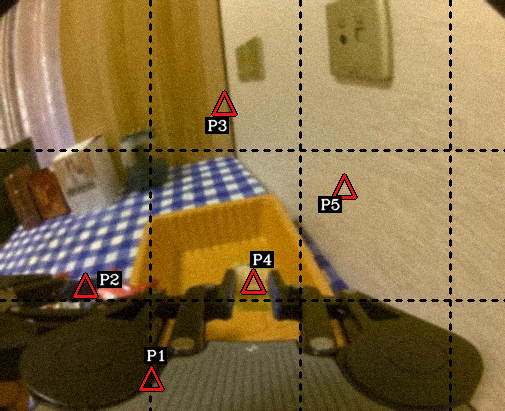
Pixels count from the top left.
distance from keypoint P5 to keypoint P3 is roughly 54.7 cm
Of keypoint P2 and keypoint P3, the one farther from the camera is keypoint P3.
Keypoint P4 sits 12.6 cm from the camera.
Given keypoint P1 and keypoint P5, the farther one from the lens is keypoint P5.
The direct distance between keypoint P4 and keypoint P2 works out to 14.6 cm.
